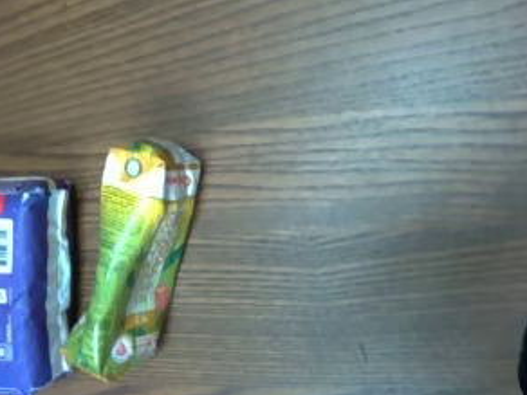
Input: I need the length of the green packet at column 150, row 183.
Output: approx. 14.2 centimetres
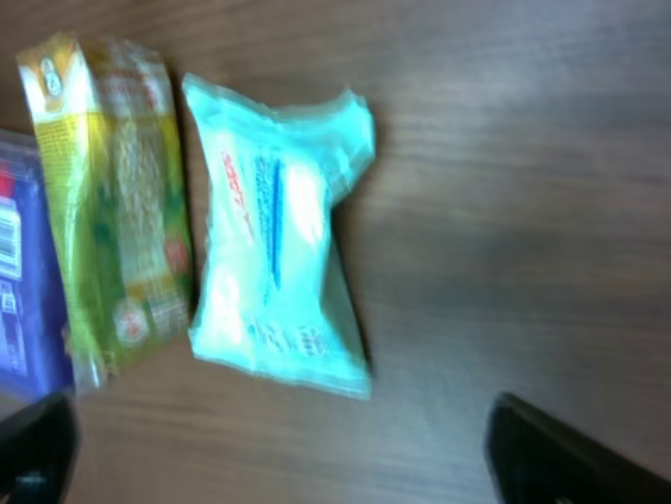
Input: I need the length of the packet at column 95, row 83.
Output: approx. 13.4 centimetres
